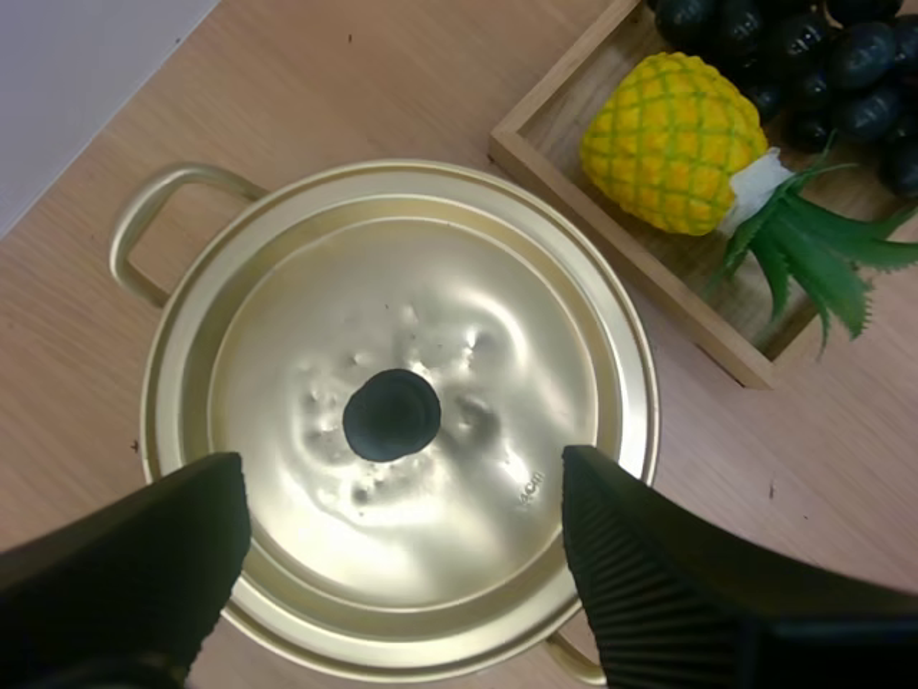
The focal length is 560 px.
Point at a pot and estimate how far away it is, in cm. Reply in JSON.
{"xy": [406, 559], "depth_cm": 18.4}
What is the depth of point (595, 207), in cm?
23.3
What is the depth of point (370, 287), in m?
0.190
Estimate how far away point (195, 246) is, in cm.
26.2
